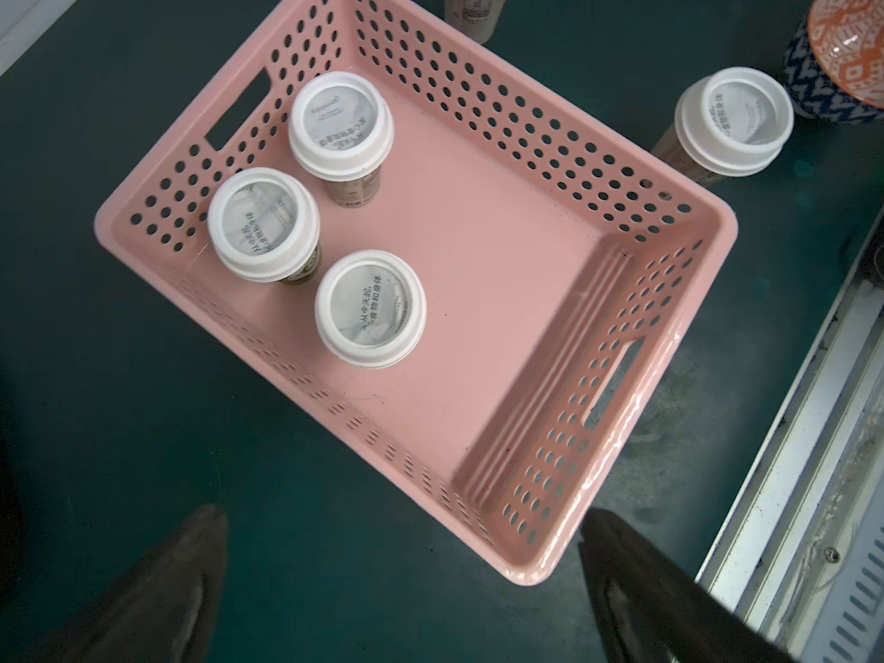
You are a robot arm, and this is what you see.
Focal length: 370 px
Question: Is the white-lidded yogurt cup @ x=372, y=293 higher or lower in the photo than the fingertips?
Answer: In the photo, the white-lidded yogurt cup @ x=372, y=293 appears higher than the fingertips.

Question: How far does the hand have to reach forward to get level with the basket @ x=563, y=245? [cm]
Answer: Around 24.3 centimetres forward.

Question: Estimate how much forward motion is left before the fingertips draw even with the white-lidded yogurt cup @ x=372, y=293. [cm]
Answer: Roughly 15.3 centimetres ahead of the tips.

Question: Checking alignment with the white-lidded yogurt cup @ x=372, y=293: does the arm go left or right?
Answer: For the white-lidded yogurt cup @ x=372, y=293, it's left.

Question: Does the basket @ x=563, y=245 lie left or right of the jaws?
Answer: Right, I think.

